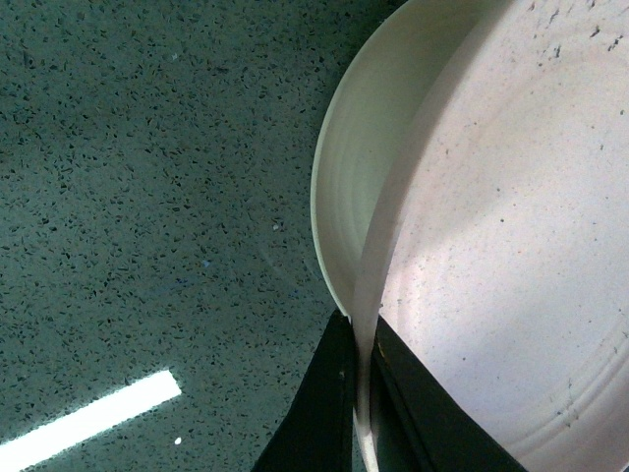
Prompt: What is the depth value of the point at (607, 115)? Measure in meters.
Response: 0.127 m.

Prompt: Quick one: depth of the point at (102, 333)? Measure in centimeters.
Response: 19.0 cm.

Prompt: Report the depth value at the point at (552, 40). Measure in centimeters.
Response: 10.5 cm.

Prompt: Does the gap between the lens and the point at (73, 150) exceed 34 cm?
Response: No.

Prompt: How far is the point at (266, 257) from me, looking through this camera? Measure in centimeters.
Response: 20.2 cm.

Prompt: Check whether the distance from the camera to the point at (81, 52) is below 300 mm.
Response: Yes.

